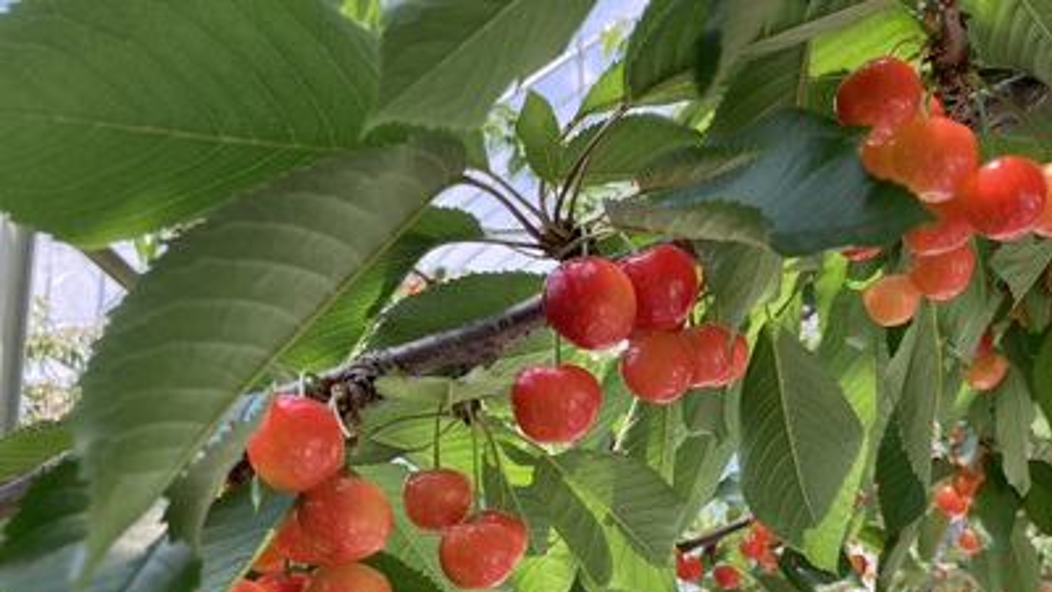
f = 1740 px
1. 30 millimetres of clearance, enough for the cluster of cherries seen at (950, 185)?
No
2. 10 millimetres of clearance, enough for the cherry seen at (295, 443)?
No
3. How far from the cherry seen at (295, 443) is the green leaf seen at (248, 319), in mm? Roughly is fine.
The real-world distance between the green leaf seen at (248, 319) and the cherry seen at (295, 443) is approximately 86 millimetres.
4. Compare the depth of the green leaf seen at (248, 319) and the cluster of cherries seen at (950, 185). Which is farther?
As for the green leaf seen at (248, 319) and the cluster of cherries seen at (950, 185), the farther away is the cluster of cherries.
